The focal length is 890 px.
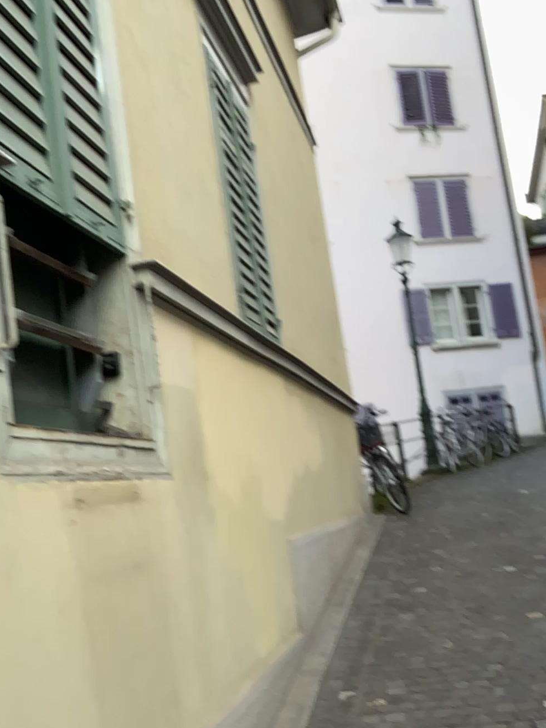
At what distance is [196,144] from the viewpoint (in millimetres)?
4462

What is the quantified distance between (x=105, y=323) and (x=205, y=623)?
115 centimetres

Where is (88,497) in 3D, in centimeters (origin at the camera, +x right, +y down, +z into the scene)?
(-51, 37, 245)

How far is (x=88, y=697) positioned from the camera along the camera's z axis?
220cm

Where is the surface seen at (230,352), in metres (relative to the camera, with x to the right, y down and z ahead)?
(-0.21, -0.06, 4.44)

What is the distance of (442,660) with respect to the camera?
4.38 meters

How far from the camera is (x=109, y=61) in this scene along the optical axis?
333cm

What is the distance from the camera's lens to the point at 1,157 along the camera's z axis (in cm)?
235

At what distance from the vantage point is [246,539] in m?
4.08

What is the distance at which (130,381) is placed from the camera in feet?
10.2

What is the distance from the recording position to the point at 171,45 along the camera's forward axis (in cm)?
435

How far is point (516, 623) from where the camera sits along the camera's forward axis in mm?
4787

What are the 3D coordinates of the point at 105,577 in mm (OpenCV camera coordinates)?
(-461, 587, 2439)
